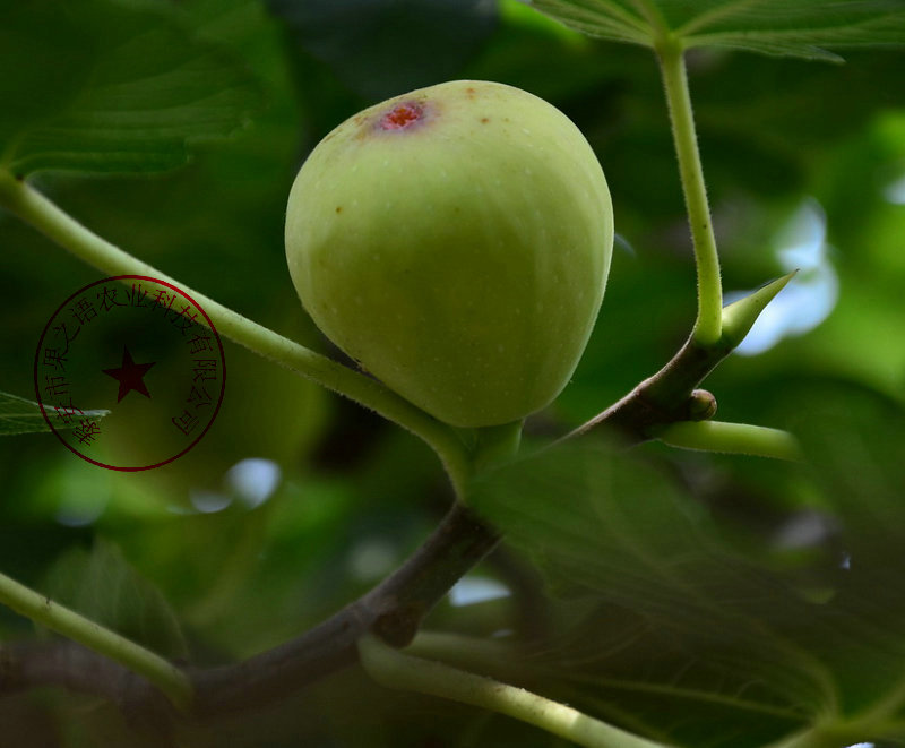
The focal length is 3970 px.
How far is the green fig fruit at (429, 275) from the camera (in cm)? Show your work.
Edge pixels: (459, 79), (459, 428)
True size ~ 4.7 cm
Size in the image = 428 - 79 = 349 px
Distance from the camera = focal length * true size / size in the image = 3970 * 4.7 / 349 = 53.5 cm
